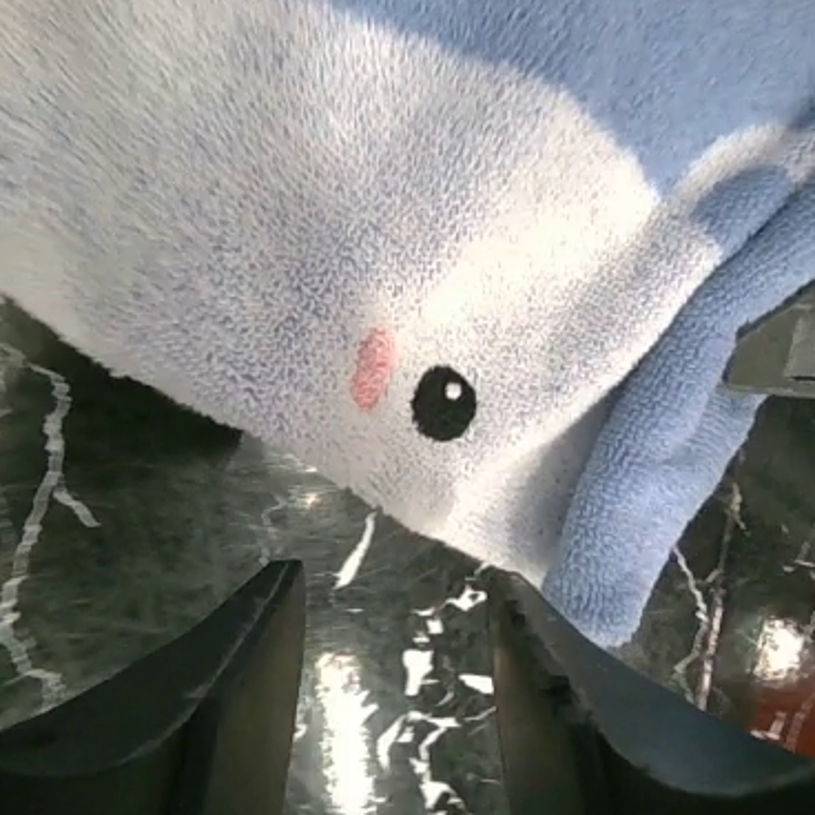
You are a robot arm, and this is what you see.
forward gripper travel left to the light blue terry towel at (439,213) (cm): 3.5
